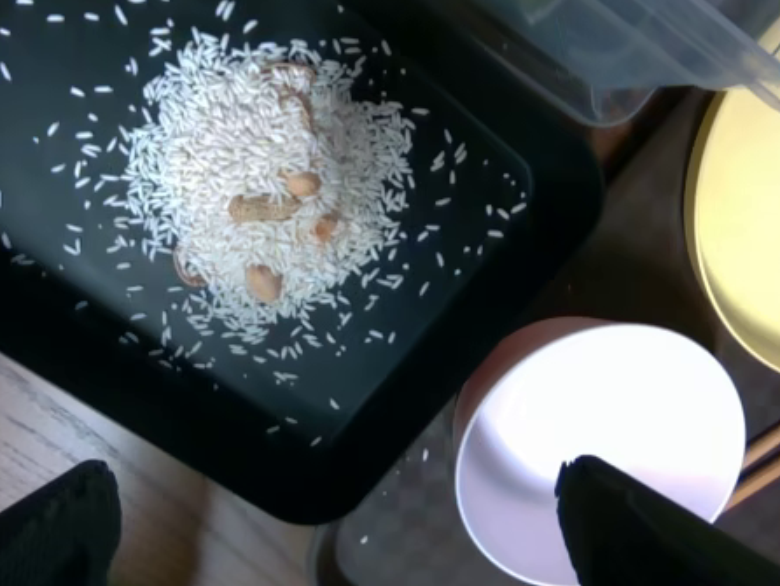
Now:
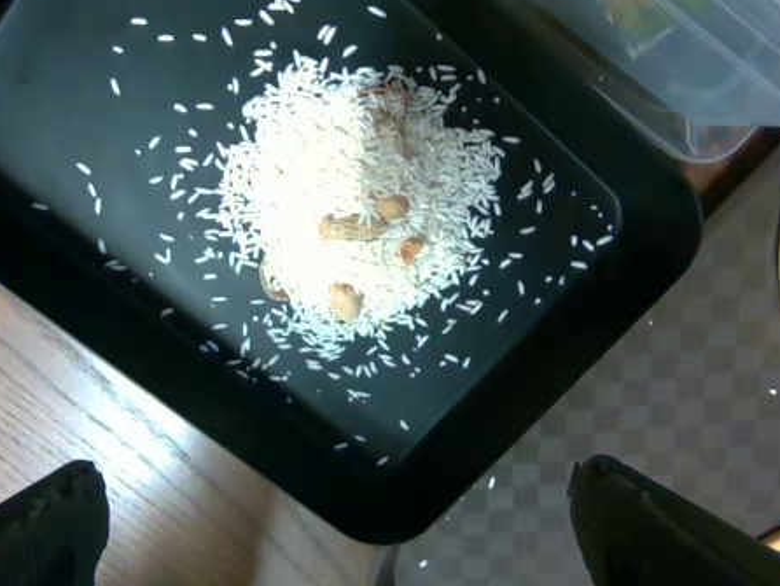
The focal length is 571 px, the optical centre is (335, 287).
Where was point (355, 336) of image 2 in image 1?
[278, 318]
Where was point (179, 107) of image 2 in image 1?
[76, 91]
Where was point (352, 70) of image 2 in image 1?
[254, 46]
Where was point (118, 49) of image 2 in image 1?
[4, 32]
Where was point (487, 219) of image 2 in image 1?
[401, 192]
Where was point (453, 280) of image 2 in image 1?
[372, 256]
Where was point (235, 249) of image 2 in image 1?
[147, 236]
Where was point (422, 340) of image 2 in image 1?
[345, 318]
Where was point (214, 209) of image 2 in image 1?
[122, 195]
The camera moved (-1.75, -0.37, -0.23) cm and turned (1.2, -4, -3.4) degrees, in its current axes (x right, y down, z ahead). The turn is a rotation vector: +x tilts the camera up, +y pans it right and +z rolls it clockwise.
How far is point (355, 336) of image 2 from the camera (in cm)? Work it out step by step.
Same point in image 1: (278, 318)
Lens distortion: small
With the camera's turn undone = (278, 318) rotated by (-1.2, 4, 3.4) degrees = (316, 328)
Shift in x = 316 - 355 = -39 px
Pixels from centre = 316 - 335 = -19 px
Depth = (focal length × move right - pixels from centre × move ahead) / shift = (571 × (-1.75) - (-19) × (-0.23)) / (-39) = (-999.25 - 4.37) / (-39) = -1003.62 / (-39) = 25.7 cm
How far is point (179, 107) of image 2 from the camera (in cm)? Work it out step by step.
Same point in image 1: (76, 91)
Lens distortion: small
With the camera's turn undone = (76, 91) rotated by (-1.2, 4, 3.4) degrees = (135, 96)
Shift in x = 135 - 179 = -44 px
Pixels from centre = 135 - 335 = -200 px
Depth = (focal length × move right - pixels from centre × move ahead) / shift = (571 × (-1.75) - (-200) × (-0.23)) / (-44) = (-999.25 - 46) / (-44) = -1045.25 / (-44) = 23.8 cm
